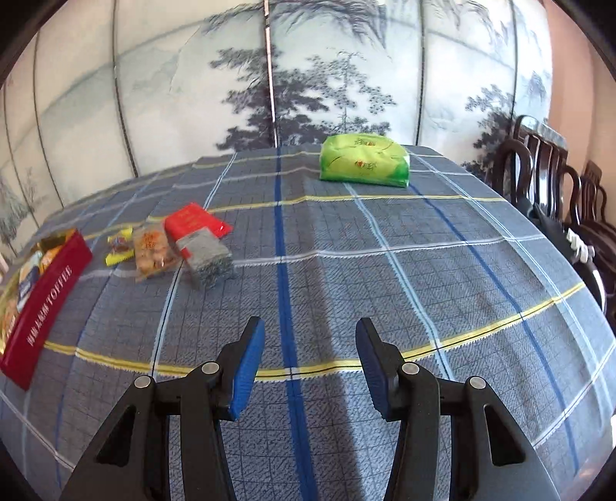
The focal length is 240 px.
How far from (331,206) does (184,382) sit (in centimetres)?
26.3

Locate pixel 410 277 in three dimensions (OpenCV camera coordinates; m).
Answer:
(0.092, 0.014, 0.200)

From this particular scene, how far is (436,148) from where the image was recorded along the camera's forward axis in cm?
72.8

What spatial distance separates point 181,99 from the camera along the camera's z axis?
19.38 inches

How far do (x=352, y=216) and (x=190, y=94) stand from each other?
0.62m

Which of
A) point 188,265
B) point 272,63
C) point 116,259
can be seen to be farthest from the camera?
point 272,63

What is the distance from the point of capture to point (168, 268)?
21.9cm

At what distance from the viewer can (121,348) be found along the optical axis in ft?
0.48

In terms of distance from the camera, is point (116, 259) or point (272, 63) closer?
point (116, 259)

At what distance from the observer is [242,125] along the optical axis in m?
0.58

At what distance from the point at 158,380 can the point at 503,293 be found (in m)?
0.31

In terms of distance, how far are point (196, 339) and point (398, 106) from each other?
0.81 m

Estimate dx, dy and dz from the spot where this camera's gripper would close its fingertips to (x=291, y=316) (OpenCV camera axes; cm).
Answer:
(-1.5, 0.5, 4.5)

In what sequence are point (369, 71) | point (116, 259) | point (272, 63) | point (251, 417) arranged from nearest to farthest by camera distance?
point (251, 417), point (116, 259), point (272, 63), point (369, 71)

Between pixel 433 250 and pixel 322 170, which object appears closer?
pixel 433 250

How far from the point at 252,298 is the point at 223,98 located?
2.035ft

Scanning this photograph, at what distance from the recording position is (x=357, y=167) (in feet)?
1.05

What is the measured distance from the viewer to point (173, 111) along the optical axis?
0.51m

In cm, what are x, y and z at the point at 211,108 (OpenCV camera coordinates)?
(-27.9, -43.8, 53.4)

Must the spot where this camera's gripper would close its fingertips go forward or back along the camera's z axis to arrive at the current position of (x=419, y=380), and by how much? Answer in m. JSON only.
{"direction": "back", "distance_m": 0.065}

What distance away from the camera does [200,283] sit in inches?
7.36

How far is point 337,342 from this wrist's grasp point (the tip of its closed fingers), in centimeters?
3.8

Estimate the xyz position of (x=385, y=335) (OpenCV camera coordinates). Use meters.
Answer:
(0.055, 0.053, 0.158)

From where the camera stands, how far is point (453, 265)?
0.21 m

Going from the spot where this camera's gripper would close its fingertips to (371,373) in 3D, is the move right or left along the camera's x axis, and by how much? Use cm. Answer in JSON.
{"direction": "right", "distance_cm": 2.3}
